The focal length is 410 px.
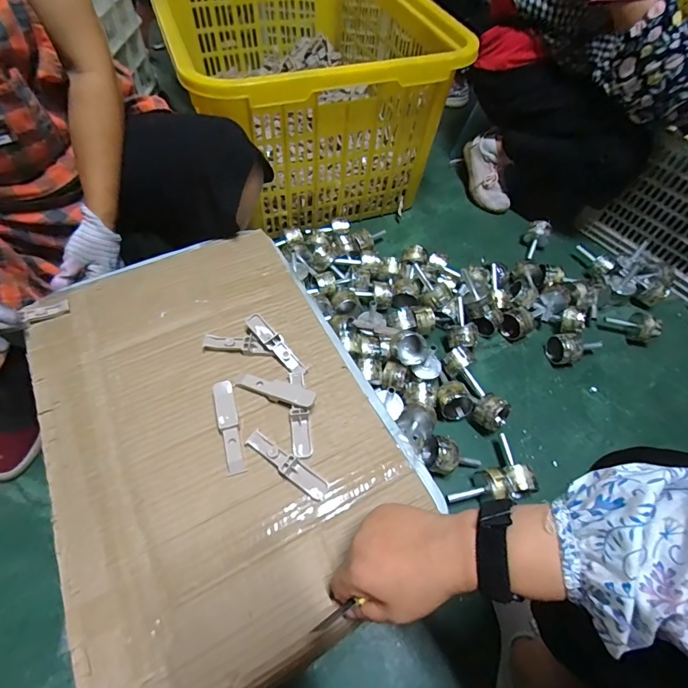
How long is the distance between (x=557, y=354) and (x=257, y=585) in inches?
29.65

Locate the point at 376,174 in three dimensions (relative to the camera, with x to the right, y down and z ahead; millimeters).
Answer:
(79, -416, 997)

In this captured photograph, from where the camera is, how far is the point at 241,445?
16.99 inches

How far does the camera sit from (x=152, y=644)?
1.097ft

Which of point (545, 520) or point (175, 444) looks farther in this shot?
point (175, 444)

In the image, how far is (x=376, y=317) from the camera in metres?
0.853

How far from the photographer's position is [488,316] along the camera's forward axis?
2.830ft

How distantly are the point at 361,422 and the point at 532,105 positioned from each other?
1074 mm

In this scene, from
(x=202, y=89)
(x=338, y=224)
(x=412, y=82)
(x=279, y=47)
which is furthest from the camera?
(x=279, y=47)

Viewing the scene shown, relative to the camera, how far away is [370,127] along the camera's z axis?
86.4 centimetres

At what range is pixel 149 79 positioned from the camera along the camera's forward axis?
137.8 cm

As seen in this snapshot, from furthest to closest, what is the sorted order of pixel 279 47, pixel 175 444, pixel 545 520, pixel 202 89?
pixel 279 47
pixel 202 89
pixel 175 444
pixel 545 520

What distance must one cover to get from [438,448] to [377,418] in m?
0.273

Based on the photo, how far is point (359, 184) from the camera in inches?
39.59

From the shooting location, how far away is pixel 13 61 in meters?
0.488

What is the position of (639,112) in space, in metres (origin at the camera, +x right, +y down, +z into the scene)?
(0.605, -0.473, 0.829)

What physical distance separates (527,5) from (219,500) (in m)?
1.183

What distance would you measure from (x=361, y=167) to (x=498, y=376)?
0.575 m

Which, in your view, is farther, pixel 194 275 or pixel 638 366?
pixel 638 366

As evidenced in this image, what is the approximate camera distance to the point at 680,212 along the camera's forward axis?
37.35 inches

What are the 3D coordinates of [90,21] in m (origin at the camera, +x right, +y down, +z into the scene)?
(-0.337, -0.429, 0.539)

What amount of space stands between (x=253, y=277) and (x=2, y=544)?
1.839ft
